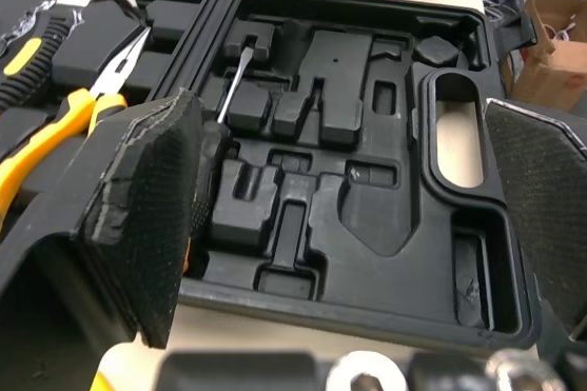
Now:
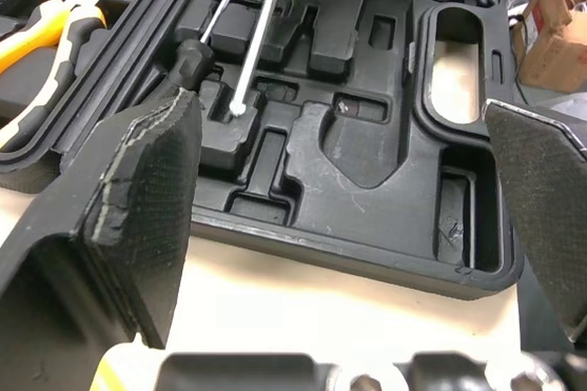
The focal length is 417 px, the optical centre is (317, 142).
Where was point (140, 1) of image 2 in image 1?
[161, 86]
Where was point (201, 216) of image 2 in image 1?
[237, 297]
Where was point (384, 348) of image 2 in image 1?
out of view
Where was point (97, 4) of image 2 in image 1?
[120, 92]
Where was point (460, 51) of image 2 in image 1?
[458, 109]
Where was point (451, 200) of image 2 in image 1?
[465, 260]
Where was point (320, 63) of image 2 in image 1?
[331, 134]
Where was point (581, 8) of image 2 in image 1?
[562, 37]
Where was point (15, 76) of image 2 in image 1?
[48, 167]
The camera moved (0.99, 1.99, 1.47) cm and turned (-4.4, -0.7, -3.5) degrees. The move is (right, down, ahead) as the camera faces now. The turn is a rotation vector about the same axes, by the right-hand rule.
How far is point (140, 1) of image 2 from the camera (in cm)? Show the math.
In image 1: (161, 86)
Lens distortion: small
Corrected for the turn = (161, 86) rotated by (4.4, 0.7, 3.5) degrees = (169, 44)
Shift in y = 44 - 1 = 43 px
Pixels from centre = 44 - 142 = -98 px
Depth = (focal length * move down - pixels from centre * move ahead) / shift = (417 * 1.99 - (-98) * 1.47) / 43 = (829.83 - (-144.06)) / 43 = 973.89 / 43 = 22.6 cm
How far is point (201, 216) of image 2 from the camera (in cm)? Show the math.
In image 1: (237, 297)
Lens distortion: small
Corrected for the turn = (237, 297) rotated by (4.4, 0.7, 3.5) degrees = (236, 256)
Shift in y = 256 - 216 = 40 px
Pixels from centre = 256 - 142 = 114 px
Depth = (focal length * move down - pixels from centre * move ahead) / shift = (417 * 1.99 - 114 * 1.47) / 40 = (829.83 - 167.58) / 40 = 662.25 / 40 = 16.6 cm
